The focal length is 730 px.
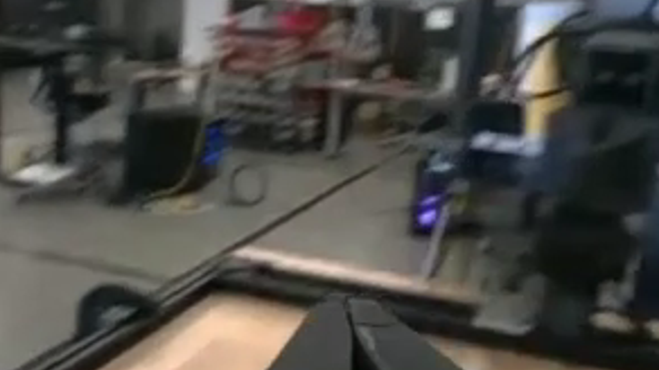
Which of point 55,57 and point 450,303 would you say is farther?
point 55,57

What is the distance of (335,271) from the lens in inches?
33.30

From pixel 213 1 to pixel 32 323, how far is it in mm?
3297

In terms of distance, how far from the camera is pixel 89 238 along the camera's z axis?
3.636m

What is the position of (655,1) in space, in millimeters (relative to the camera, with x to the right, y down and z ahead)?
(451, -255, 1050)

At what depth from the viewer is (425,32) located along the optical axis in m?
5.426

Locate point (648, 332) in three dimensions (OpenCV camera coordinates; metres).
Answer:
(0.311, 0.145, 0.732)

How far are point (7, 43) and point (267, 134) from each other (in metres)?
2.282

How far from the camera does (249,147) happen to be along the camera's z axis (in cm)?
559.3

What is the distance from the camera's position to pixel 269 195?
4.695 meters

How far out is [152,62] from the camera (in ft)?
17.464

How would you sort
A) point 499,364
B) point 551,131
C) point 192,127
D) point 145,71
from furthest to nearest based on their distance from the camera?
1. point 145,71
2. point 192,127
3. point 499,364
4. point 551,131

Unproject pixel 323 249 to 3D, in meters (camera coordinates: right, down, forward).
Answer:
(-0.034, 0.316, 3.577)

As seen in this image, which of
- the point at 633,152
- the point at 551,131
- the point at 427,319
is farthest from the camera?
the point at 427,319

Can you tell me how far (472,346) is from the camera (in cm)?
71.1

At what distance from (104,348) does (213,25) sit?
16.356 ft

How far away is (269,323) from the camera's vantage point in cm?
71.5

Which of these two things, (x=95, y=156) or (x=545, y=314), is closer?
(x=545, y=314)

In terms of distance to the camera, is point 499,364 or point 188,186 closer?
point 499,364

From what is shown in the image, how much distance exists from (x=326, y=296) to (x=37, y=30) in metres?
3.397

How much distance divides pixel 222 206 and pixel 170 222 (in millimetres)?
440

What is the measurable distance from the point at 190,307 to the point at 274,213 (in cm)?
359.3

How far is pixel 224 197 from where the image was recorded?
457.1cm
